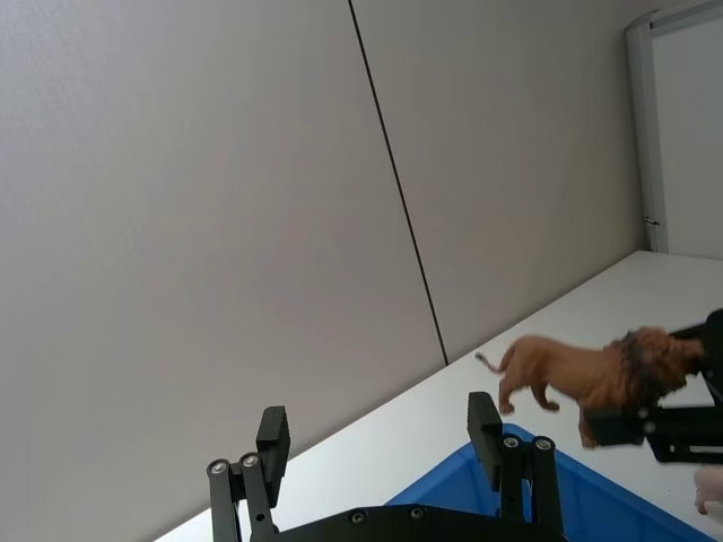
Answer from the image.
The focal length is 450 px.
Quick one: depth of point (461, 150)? about 579 millimeters
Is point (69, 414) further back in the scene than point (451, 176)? no
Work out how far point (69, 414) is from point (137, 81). about 323 millimeters
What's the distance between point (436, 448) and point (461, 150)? about 364 millimeters
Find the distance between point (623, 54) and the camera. about 684 millimeters
